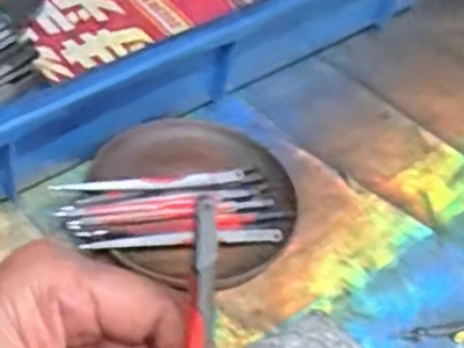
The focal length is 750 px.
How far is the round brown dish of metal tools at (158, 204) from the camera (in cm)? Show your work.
Edge pixels: (58, 207), (297, 206)
Physical span: about 13.2 cm
Span in pixels = sqrt((297 - 58)^2 + (207 - 206)^2) = 239 px
Distance from the camera = focal length * physical span / span in pixels = 750 * 13.2 / 239 = 41.4 cm
